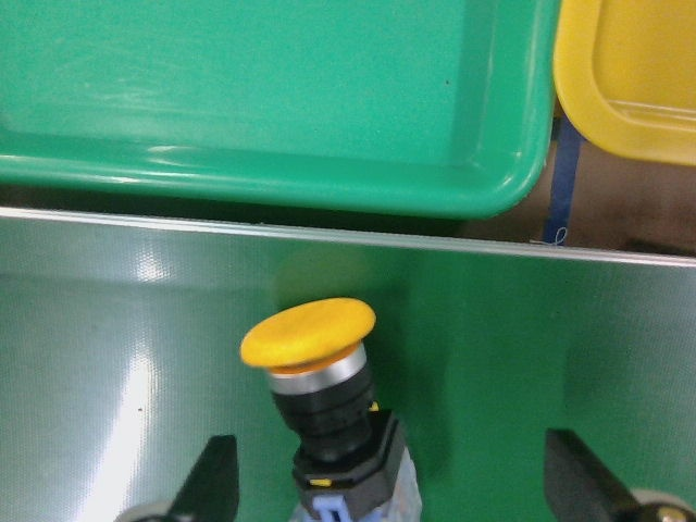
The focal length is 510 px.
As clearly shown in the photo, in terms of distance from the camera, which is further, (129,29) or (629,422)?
(129,29)

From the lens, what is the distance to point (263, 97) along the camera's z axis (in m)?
0.215

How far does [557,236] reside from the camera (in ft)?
0.742

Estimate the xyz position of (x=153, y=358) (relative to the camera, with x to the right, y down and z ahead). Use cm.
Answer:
(-6.3, 3.1, 16.3)

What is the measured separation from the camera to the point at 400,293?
159 mm

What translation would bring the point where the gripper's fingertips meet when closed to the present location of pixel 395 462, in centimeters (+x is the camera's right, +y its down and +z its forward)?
(0.1, 0.0, -1.5)

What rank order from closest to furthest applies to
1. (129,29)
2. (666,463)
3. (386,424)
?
(386,424), (666,463), (129,29)

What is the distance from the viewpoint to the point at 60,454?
0.169m

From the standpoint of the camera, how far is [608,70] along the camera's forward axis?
21.3 cm

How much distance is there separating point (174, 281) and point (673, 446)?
0.563ft

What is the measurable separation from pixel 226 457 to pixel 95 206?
14.0cm

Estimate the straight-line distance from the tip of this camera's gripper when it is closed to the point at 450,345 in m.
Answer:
0.037

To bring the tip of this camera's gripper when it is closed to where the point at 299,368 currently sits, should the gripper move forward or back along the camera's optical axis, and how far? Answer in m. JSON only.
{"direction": "back", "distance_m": 0.022}

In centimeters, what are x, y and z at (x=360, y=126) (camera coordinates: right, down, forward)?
(0.4, -5.8, 21.7)

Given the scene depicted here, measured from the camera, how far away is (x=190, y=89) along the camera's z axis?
8.46 inches

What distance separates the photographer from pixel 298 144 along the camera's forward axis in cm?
21.9

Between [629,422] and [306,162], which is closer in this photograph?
[629,422]

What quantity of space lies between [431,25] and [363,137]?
0.175 ft

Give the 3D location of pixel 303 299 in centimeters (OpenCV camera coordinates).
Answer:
(-1.5, 1.2, 15.9)

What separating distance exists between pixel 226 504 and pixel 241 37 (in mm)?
176

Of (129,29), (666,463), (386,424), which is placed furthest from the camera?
(129,29)

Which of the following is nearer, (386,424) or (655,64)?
(386,424)

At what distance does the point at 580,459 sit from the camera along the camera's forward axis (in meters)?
0.125

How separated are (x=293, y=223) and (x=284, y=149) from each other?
0.032 metres

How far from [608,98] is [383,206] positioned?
0.108 meters

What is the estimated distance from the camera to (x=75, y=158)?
0.653ft

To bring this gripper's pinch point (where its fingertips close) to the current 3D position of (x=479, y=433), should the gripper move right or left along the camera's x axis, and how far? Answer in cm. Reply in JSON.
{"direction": "right", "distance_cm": 3.1}
